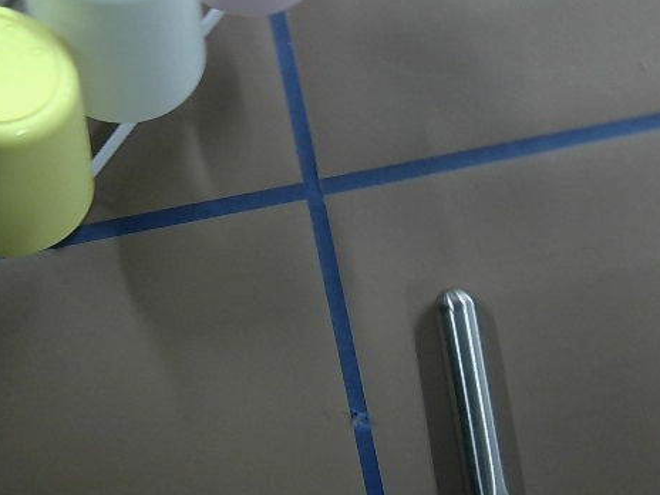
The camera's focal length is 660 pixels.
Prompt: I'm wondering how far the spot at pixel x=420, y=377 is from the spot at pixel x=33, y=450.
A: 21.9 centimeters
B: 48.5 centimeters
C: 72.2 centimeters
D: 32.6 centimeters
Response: A: 21.9 centimeters

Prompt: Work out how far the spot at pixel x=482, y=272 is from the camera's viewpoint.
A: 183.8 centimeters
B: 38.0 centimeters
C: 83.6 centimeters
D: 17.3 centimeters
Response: B: 38.0 centimeters

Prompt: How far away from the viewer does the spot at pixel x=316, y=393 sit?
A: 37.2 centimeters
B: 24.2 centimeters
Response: A: 37.2 centimeters

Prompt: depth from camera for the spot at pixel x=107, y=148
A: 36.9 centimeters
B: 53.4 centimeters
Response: A: 36.9 centimeters

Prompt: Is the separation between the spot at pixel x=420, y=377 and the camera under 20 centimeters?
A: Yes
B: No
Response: B: No

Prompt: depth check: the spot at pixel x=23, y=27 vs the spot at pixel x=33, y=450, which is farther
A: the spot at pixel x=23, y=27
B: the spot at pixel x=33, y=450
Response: B: the spot at pixel x=33, y=450

